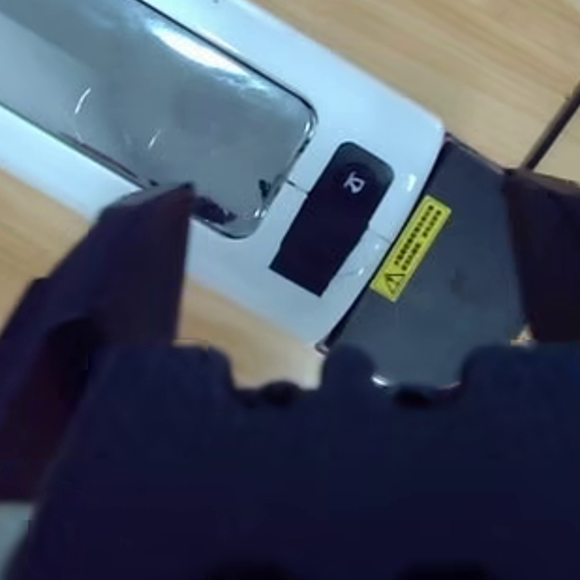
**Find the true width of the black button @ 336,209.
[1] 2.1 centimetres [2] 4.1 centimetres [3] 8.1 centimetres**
1

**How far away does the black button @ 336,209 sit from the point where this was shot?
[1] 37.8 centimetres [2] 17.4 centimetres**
2

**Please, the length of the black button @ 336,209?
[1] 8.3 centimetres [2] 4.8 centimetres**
2

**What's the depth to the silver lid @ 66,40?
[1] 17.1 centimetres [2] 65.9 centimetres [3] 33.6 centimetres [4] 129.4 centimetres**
1

